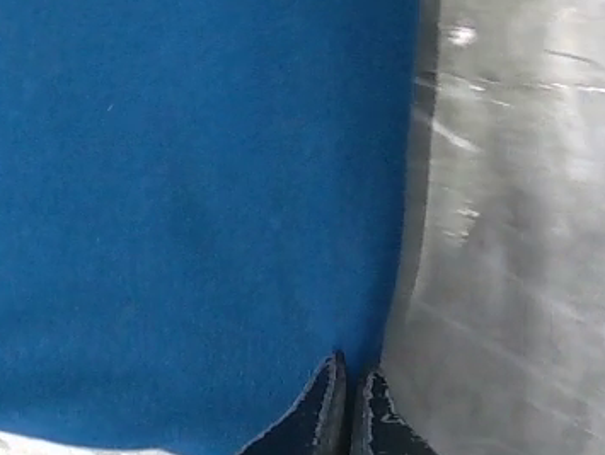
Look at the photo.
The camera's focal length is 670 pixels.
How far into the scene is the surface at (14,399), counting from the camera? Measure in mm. It's roughly 184 millimetres from the lens.
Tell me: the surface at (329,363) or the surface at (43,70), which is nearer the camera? Should be the surface at (329,363).
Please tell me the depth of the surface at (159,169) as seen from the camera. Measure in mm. 162 millimetres, roughly.
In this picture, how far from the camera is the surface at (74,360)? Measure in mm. About 176 millimetres.
